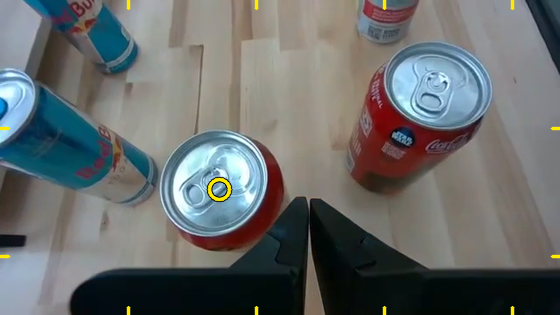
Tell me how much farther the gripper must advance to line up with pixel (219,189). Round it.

3 cm

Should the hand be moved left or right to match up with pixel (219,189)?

left

